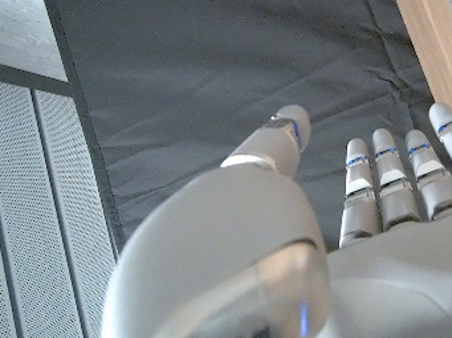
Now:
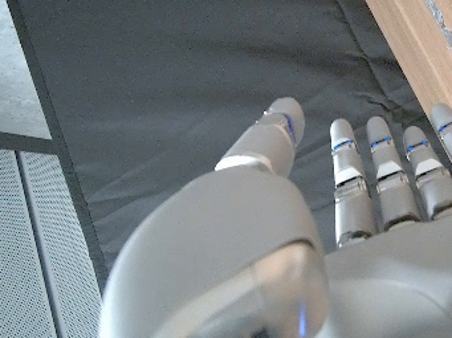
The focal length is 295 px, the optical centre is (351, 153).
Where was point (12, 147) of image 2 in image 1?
[28, 85]
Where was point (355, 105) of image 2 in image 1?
[365, 79]
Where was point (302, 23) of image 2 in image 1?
out of view
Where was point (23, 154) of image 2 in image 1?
[38, 93]
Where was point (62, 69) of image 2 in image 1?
[79, 12]
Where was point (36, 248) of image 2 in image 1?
[50, 184]
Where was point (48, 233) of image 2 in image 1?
[61, 172]
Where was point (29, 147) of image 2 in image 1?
[44, 86]
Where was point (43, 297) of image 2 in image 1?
[56, 230]
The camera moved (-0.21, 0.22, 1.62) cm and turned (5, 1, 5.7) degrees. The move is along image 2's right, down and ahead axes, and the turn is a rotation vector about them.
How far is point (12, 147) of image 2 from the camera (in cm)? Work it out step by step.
In image 1: (28, 85)
Lens distortion: small, but non-square pixels can throw off triangulation
Depth by eye ≈ 126.6 cm
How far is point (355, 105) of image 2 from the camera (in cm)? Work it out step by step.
In image 1: (365, 79)
Lens distortion: small, but non-square pixels can throw off triangulation
Depth by eye ≈ 59.1 cm
